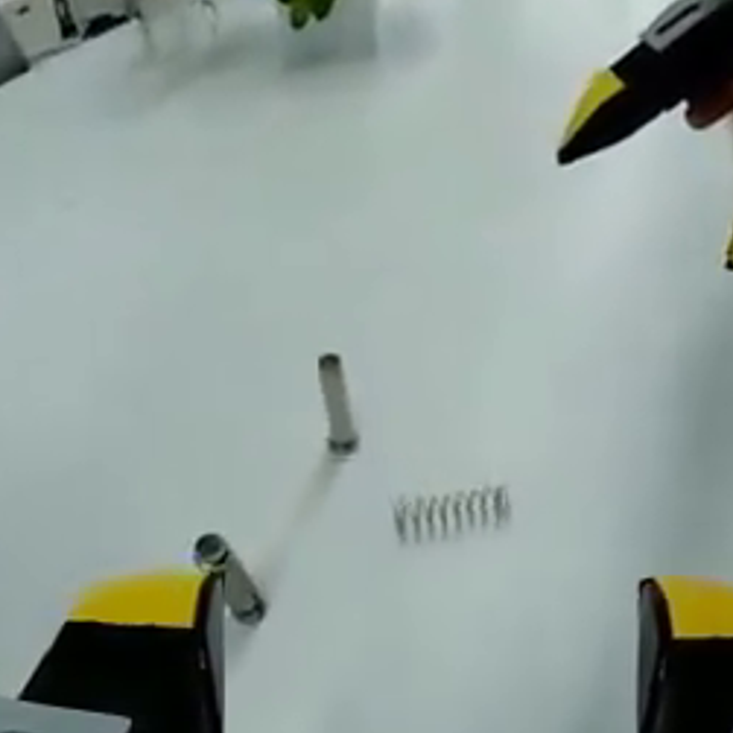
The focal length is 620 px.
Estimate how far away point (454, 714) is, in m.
0.200
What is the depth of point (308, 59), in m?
0.799
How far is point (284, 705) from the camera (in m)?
0.200
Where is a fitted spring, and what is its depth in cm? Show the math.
Pixel: (462, 512)
Edge pixels: (395, 521), (508, 507)
Apparent size = sqrt((508 - 395)^2 + (521 - 507)^2) = 114 px
Actual size ≈ 5.3 cm
Depth = focal length * actual size / apparent size = 620 * 5.3 / 114 = 28.8 cm
